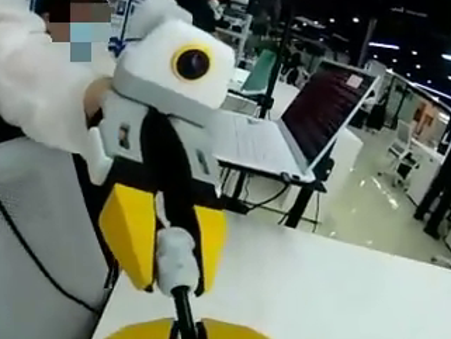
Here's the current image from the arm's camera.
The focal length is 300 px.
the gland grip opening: 18 millimeters
